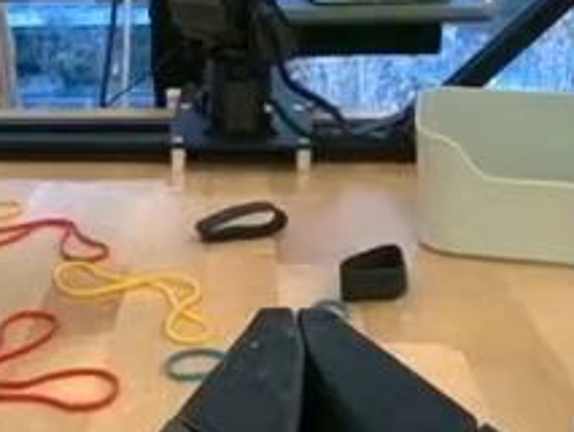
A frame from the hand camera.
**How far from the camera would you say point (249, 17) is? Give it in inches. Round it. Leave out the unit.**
28

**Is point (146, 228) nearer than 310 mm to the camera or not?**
no

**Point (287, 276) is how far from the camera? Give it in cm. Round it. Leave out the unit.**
55

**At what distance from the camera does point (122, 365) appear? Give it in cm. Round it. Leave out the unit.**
45

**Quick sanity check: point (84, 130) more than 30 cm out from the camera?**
yes

